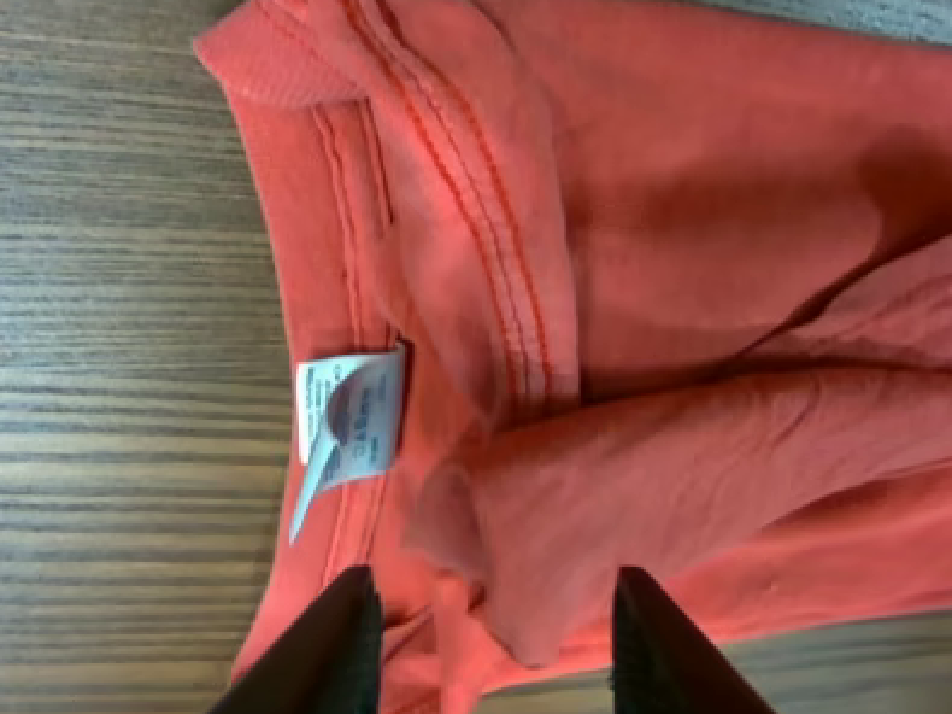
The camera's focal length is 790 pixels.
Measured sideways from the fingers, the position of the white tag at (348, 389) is 33 mm to the left.
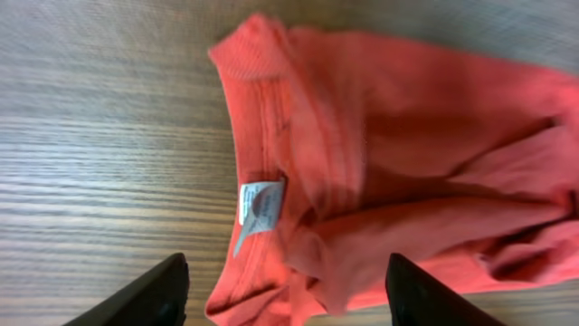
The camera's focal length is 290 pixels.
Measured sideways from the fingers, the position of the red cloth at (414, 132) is 69 mm to the right.
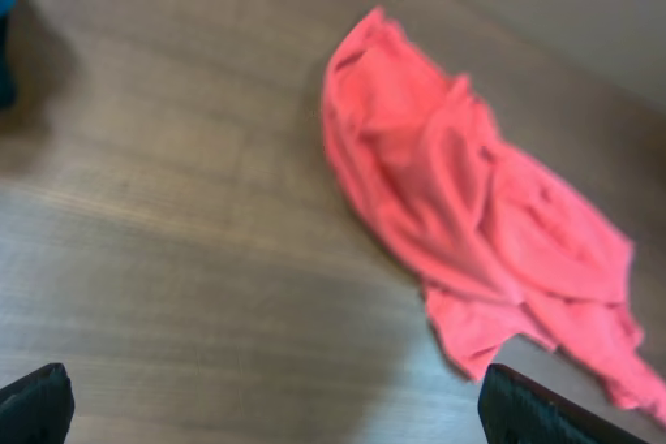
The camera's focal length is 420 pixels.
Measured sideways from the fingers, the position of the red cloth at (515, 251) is 222 mm to the right.
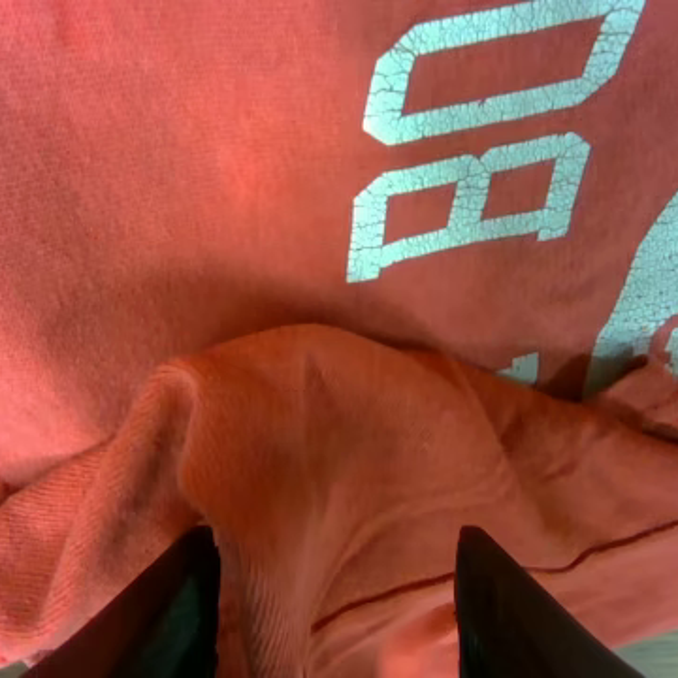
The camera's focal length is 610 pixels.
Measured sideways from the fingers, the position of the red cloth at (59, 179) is 40 mm to the left.
